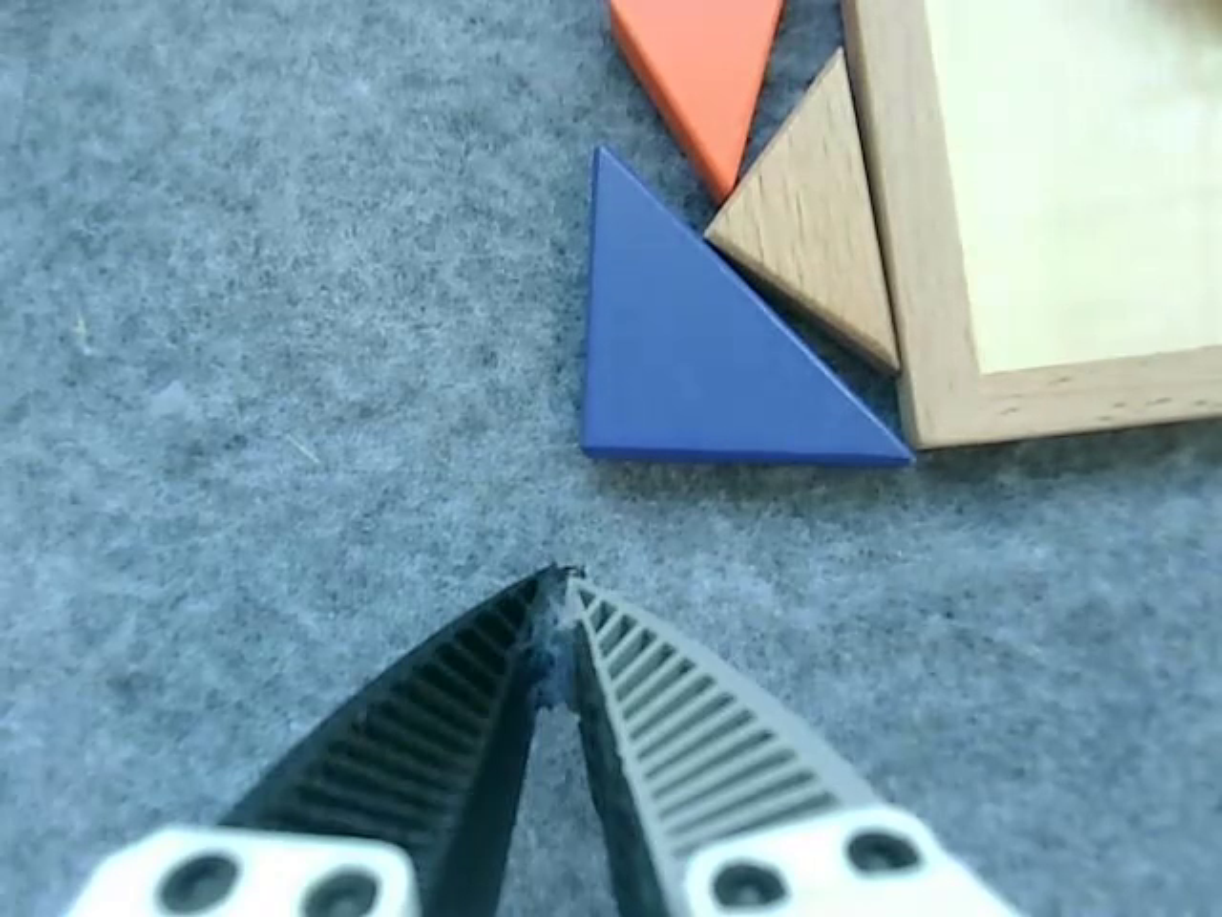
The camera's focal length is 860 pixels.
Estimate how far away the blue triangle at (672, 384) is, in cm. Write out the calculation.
True size ~ 3.1 cm
Edge pixels: (600, 456), (760, 298)
Apparent size = sqrt((760 - 600)**2 + (456 - 298)**2) = 225 px
Distance from the camera = focal length * true size / apparent size = 860 * 3.1 / 225 = 11.8 cm
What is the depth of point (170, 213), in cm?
13.8
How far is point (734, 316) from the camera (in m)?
0.12
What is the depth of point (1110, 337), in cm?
11.9
